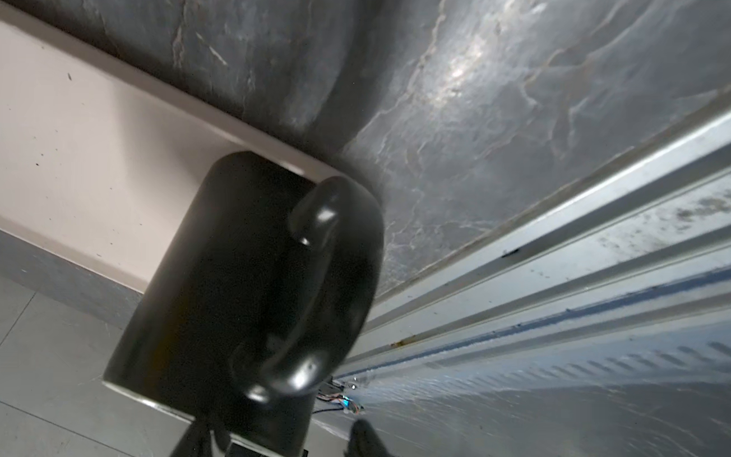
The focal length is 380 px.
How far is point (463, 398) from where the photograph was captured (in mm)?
363

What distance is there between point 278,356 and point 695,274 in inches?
6.14

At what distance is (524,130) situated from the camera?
0.426ft

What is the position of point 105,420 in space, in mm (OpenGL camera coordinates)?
(-483, -338, -623)

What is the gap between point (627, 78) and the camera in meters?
0.11

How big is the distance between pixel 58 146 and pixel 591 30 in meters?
0.24

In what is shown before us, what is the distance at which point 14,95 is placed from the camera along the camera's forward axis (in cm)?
15.3

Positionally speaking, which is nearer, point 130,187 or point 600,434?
point 130,187

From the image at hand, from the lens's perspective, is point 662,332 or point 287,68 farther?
point 662,332

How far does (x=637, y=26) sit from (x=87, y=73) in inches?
7.01

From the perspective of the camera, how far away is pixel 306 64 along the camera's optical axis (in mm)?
121

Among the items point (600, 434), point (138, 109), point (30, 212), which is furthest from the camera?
point (600, 434)

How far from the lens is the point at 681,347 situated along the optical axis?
206 millimetres

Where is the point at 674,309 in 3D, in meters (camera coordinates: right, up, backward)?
(0.119, -0.030, -0.185)

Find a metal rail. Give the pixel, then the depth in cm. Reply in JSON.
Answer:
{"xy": [611, 245], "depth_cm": 16.5}

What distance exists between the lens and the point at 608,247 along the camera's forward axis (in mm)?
166

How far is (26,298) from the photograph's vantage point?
625mm

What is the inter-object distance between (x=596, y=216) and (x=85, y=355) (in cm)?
82.7
